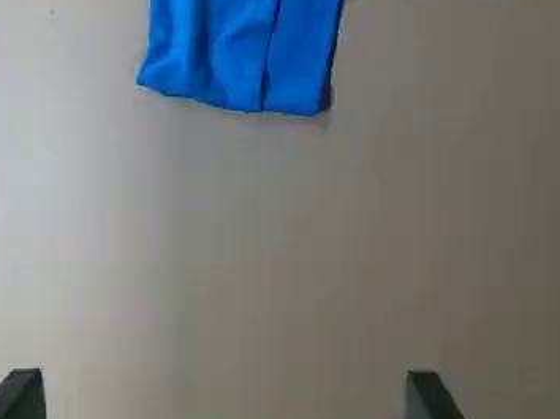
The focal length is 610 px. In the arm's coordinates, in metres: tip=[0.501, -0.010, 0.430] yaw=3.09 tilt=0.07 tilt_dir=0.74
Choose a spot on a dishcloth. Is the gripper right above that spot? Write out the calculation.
Dishcloth: at (247, 22)
Spot straight below the gripper: (277, 145)
Error right in the picture: about -0.026 m
Error up in the picture: about 0.113 m
Picture right, in the arm's axes = (cos(yaw), sin(yaw)) = (cos(3.09), sin(3.09)) = (-0.999, 0.052)
Picture up, in the arm's axes = (-sin(yaw), cos(yaw)) = (-0.052, -0.999)
Move = error right * picture right + error up * picture up = -0.026 * (-0.999, 0.052) + 0.113 * (-0.052, -0.999) = (0.020, -0.114) m
Target = tip + move = (0.501, -0.010) + (0.020, -0.114) = (0.521, -0.124) m
Length of the move = sqrt(0.020^2 + (-0.114)^2) = 0.116 m
Lined up (within 0.02 m)? 0.116 >= 0.02, so no
